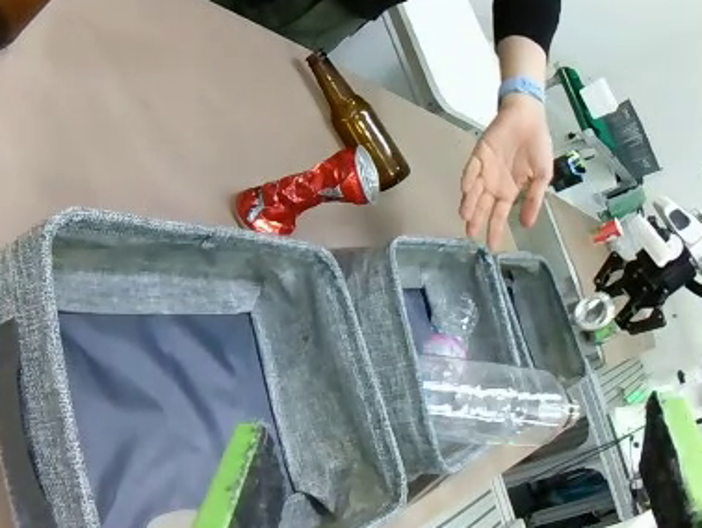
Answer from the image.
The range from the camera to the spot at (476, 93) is 1.47 m.
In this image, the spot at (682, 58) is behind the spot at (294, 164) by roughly 2.43 m.
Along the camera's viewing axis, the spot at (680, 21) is 2.95 m out.
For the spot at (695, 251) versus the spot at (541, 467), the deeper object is the spot at (541, 467).
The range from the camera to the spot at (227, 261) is 0.51 m.
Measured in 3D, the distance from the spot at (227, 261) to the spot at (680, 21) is 3.24 m.
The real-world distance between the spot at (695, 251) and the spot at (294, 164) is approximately 0.57 m.
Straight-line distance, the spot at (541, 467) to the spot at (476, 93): 1.23 m.
